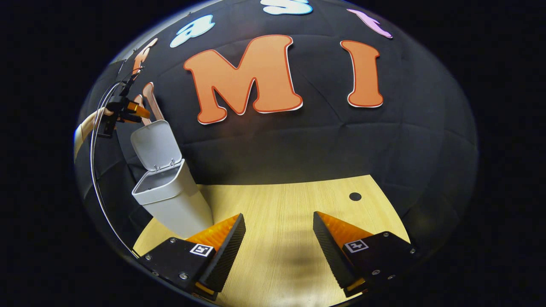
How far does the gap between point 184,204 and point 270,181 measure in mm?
402

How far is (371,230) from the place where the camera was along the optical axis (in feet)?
1.061

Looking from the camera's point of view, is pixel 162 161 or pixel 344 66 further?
pixel 162 161

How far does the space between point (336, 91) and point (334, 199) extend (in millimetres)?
468

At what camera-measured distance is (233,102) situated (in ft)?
1.298

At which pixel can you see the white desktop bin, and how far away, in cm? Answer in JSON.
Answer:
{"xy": [174, 204], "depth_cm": 30.8}

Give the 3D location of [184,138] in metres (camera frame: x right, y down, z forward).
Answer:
(-0.379, -0.088, 0.487)

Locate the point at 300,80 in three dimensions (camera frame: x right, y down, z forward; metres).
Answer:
(0.079, -0.260, 0.346)

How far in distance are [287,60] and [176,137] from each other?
54.5 cm

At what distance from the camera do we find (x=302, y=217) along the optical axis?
46.7cm

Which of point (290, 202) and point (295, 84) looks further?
point (290, 202)

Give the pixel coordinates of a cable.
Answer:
(92,170)

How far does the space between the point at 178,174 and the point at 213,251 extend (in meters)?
0.356

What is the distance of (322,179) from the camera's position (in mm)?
616

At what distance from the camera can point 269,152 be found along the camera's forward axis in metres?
0.521

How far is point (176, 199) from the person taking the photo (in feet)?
1.014

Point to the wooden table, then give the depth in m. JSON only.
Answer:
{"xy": [282, 200], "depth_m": 0.568}

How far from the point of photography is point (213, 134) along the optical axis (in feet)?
1.551

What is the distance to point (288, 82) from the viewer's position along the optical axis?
0.350m

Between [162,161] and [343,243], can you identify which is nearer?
[343,243]
